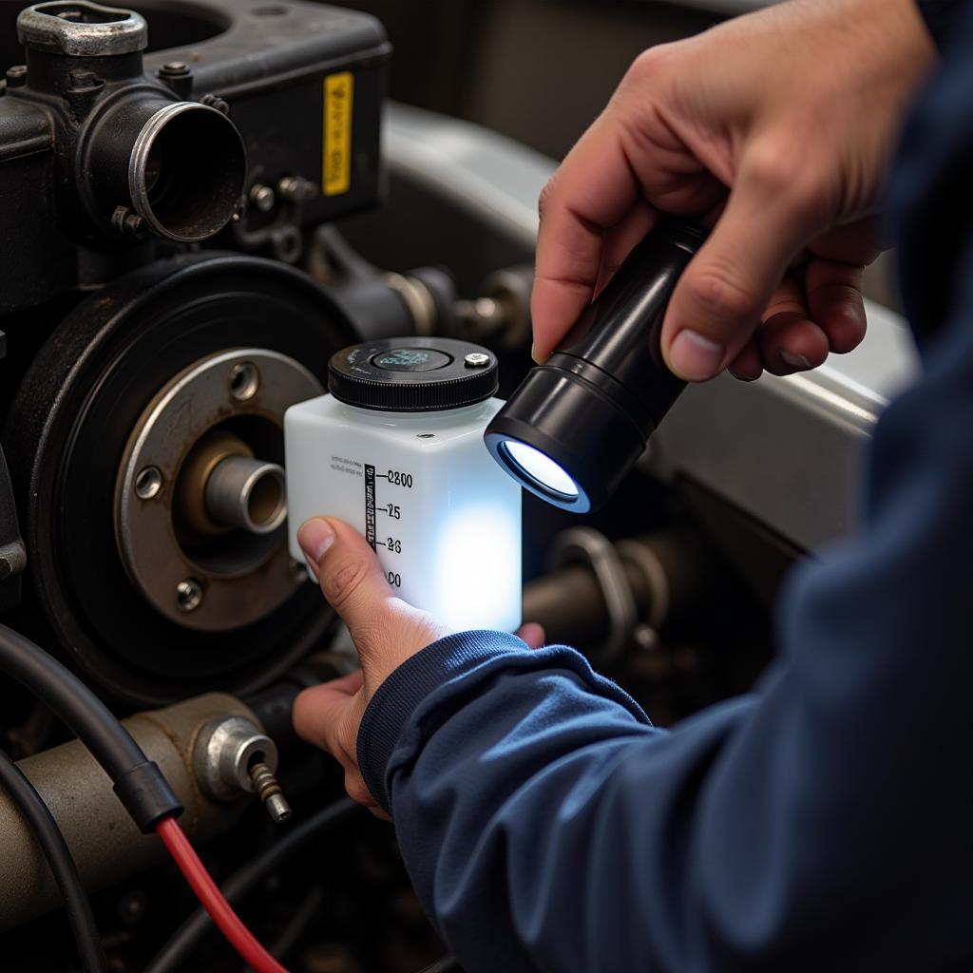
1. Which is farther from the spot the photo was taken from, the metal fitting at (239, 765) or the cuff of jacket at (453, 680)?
the metal fitting
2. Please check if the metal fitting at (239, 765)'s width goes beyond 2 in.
no
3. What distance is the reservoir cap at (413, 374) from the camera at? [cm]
71.1 cm
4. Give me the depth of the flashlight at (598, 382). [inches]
25.6 in
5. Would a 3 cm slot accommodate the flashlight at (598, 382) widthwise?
no
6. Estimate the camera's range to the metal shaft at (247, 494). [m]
0.759 m
